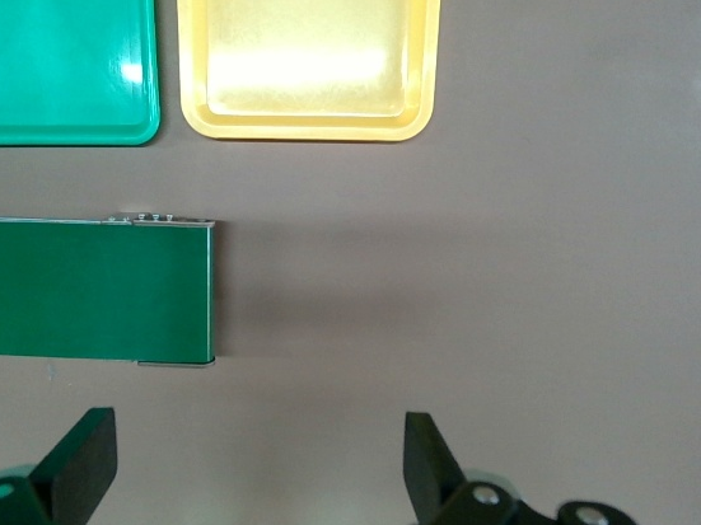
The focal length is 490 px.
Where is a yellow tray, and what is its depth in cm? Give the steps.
Pixel: (309, 33)
Edges: (180, 40), (438, 40)
Size in the image = 438 - 180 = 258 px
Real size: about 26.7 cm
Depth = focal length * real size / size in the image = 490 * 26.7 / 258 = 50.7 cm
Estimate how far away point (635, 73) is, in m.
0.53
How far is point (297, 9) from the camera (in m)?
0.52
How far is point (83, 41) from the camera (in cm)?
52.7
